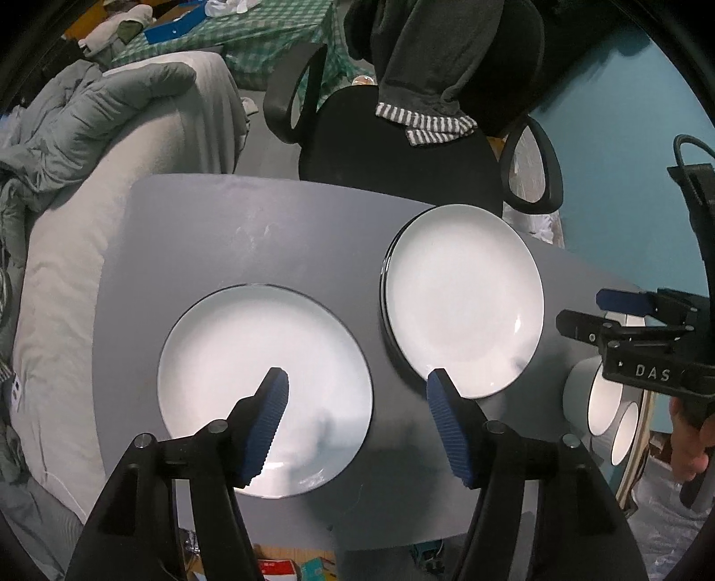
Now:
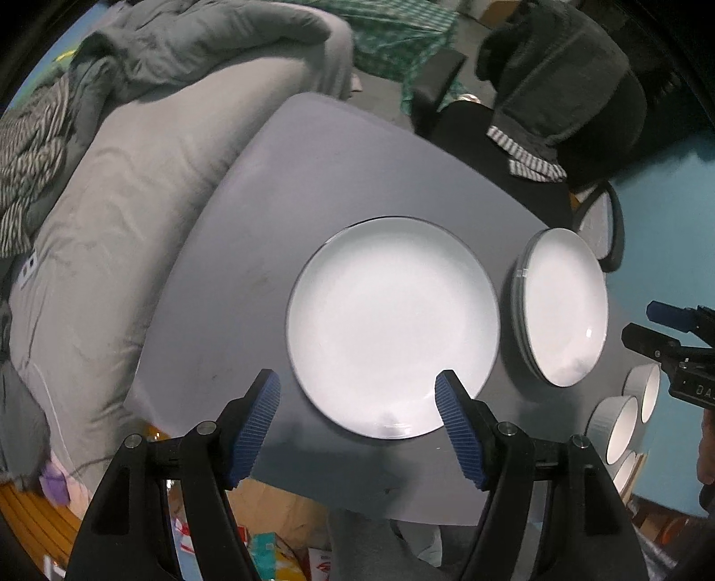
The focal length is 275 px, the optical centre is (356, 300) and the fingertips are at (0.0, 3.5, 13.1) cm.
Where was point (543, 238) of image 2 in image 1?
[416, 227]
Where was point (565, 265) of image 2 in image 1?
[468, 246]
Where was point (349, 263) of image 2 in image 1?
[209, 336]
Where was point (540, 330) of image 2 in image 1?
[445, 340]
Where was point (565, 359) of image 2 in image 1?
[493, 362]
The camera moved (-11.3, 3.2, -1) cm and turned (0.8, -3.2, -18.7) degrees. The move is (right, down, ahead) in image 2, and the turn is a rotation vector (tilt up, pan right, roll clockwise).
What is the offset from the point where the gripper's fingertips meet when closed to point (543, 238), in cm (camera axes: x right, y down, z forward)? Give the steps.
In image 1: (416, 227)
Lens distortion: too large to triangulate
Estimated depth ≈ 20.8 cm
Right of the camera ≈ 17.5 cm
Down from the camera ≈ -5.8 cm
Offset = (right, down, depth) - fingertips = (17.5, -5.8, 20.8) - (0.0, 3.5, 13.1) = (17.5, -9.3, 7.7) cm
Between the fingers? no
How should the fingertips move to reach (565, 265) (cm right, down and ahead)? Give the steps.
In image 1: (468, 246)
Lens distortion: too large to triangulate
Estimated depth ≈ 23.3 cm
Right of the camera ≈ 22.7 cm
Down from the camera ≈ -3.8 cm
Offset = (right, down, depth) - fingertips = (22.7, -3.8, 23.3) - (0.0, 3.5, 13.1) = (22.7, -7.3, 10.2) cm
Between the fingers? no
